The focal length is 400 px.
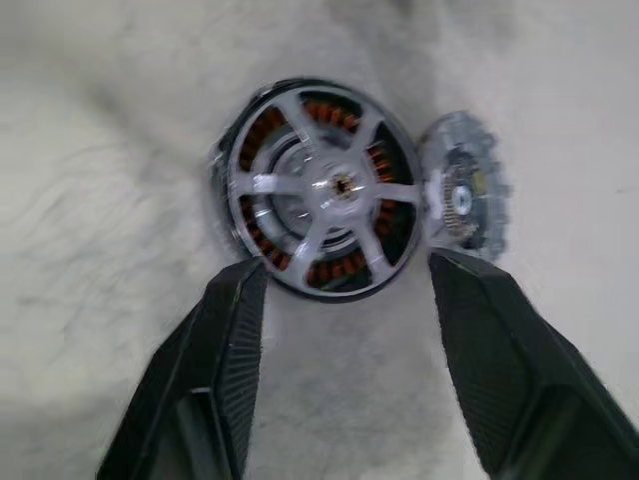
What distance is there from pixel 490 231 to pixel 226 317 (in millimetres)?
182

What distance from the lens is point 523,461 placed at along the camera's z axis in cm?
6.5

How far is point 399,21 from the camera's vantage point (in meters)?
0.21

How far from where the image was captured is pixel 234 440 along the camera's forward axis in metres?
0.07

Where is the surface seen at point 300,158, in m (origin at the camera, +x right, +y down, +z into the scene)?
(-0.005, -0.032, 0.159)

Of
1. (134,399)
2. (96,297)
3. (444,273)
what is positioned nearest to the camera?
(134,399)

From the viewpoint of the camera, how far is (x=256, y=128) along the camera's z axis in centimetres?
15.2

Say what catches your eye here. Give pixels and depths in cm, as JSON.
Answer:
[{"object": "spoked rotor", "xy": [315, 191], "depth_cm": 15.6}]

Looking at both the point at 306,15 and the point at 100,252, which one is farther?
the point at 306,15

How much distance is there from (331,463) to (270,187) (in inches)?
4.67

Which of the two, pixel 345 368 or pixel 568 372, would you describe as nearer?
pixel 568 372

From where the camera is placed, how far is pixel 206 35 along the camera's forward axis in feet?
0.53

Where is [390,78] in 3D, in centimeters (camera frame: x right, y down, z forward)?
(4.1, -8.4, 20.8)

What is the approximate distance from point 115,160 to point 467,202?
0.17 meters

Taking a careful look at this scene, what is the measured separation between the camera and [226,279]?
8.0cm

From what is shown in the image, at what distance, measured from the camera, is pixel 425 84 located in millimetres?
218

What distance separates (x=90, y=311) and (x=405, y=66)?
0.19 m

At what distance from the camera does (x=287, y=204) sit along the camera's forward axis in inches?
6.13
